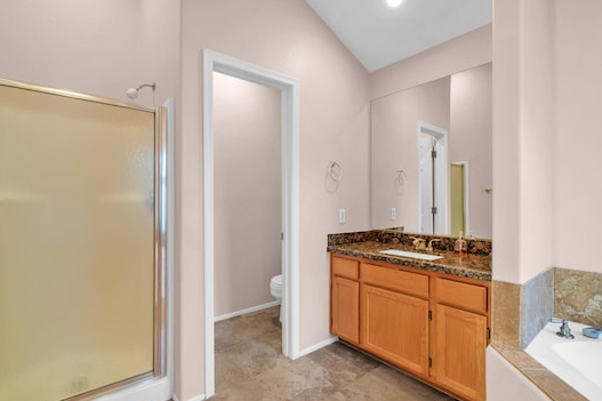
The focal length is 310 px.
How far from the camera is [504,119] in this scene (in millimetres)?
1515

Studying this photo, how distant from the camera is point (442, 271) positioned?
6.33 ft

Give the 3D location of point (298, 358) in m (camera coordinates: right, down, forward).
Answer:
(-0.02, 1.27, 2.47)

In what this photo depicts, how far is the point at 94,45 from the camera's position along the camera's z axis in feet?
8.37

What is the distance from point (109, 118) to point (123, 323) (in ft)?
4.17

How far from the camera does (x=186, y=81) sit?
190 centimetres

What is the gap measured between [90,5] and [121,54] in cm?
40

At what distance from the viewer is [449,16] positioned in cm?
233

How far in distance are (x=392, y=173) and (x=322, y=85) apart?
3.36 ft

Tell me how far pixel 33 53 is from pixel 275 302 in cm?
326

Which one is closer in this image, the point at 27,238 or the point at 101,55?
the point at 27,238

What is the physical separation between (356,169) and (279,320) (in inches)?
70.6

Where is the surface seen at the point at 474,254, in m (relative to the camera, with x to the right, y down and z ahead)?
(1.29, 0.40, 2.30)

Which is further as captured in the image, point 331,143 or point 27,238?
point 331,143

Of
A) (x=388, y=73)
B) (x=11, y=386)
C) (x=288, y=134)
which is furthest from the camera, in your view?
(x=388, y=73)

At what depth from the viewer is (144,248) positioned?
6.47 feet

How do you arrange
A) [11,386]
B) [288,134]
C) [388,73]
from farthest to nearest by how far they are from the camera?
[388,73] → [288,134] → [11,386]

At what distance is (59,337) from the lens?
169 cm

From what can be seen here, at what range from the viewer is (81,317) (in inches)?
69.3

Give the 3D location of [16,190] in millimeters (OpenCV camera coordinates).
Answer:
(-1474, -52, 1574)

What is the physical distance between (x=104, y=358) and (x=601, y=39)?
3.33 m

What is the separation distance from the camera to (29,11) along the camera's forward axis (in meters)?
2.27

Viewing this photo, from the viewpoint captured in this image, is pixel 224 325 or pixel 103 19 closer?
pixel 103 19
